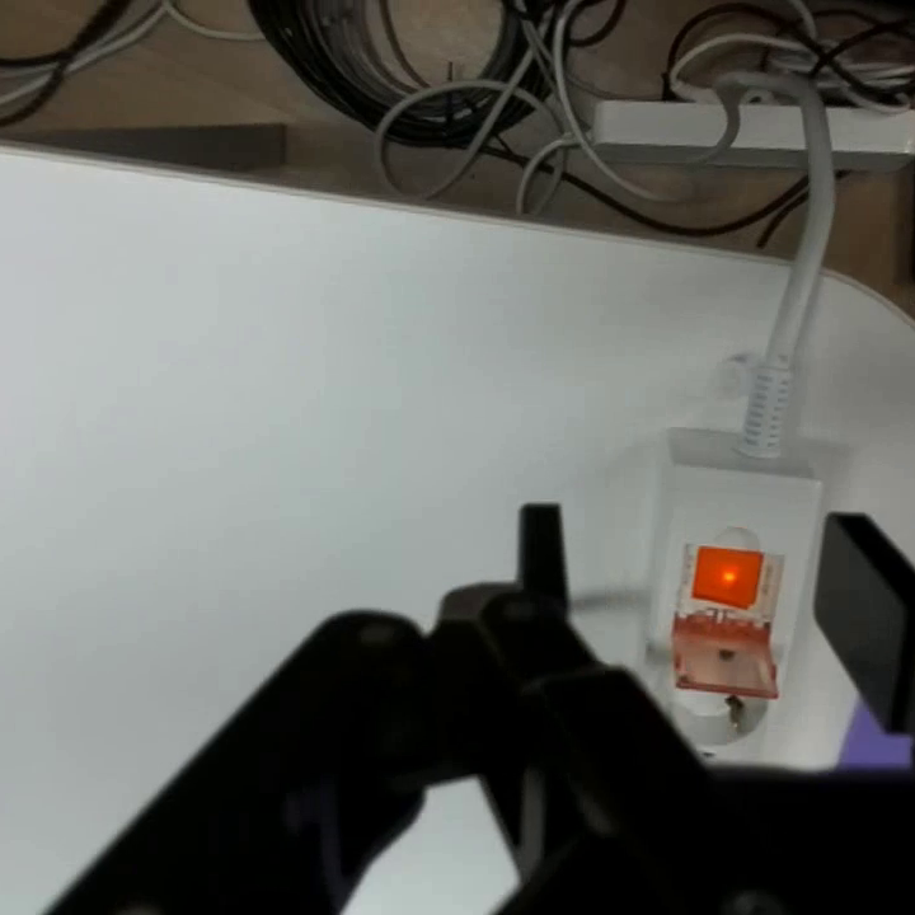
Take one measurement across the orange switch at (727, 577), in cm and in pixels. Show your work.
True size ≈ 2.2 cm
Edges: (694, 573), (759, 582)
Apparent size = √((759 - 694)² + (582 - 573)²) = 66 px
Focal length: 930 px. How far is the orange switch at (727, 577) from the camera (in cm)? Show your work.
Depth = focal length · true size / apparent size = 930 · 2.2 / 66 = 31.0 cm
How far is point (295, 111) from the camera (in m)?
1.106
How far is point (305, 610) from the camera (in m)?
0.378
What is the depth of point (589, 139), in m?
1.015
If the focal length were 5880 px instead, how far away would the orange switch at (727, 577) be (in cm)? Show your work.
Depth = focal length · true size / apparent size = 5880 · 2.2 / 66 = 196.0 cm
